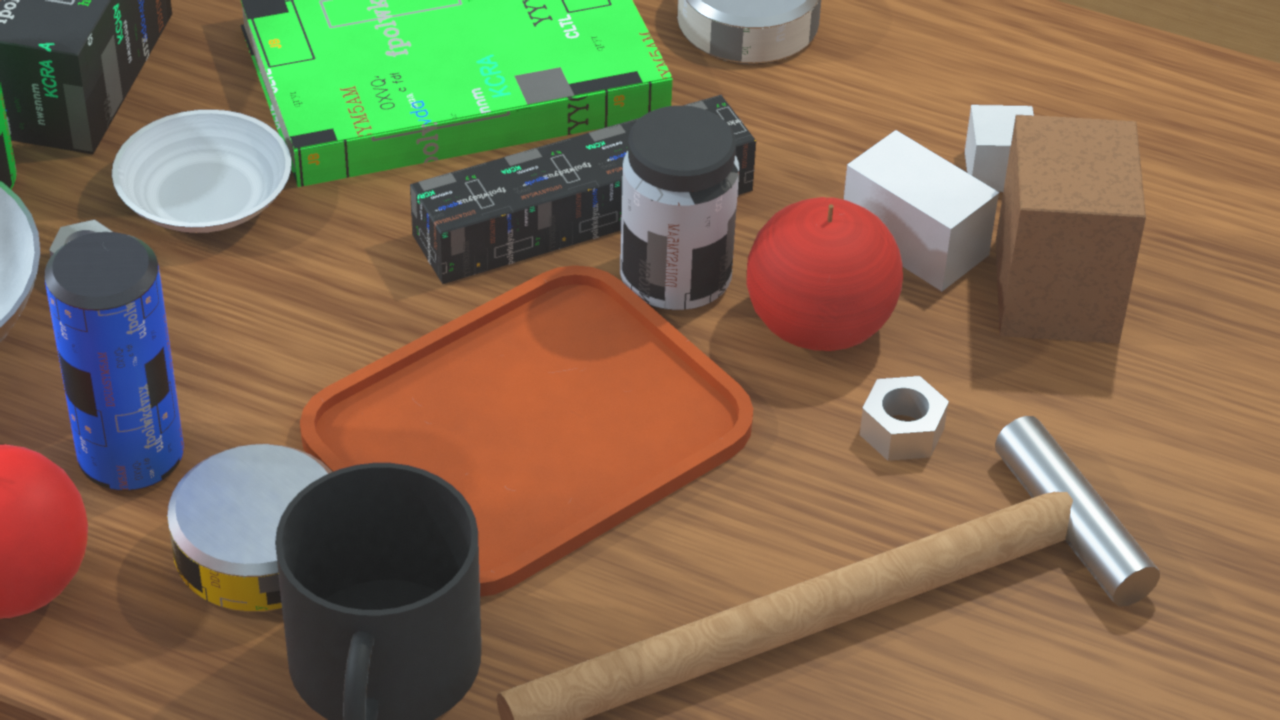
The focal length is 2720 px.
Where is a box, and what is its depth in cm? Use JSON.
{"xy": [1069, 228], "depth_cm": 139.5}
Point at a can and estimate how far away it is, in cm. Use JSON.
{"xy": [115, 359], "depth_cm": 129.1}
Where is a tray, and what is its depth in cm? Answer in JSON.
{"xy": [540, 415], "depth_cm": 140.0}
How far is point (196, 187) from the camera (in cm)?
151.6
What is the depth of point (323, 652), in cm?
122.8
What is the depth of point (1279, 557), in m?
1.348
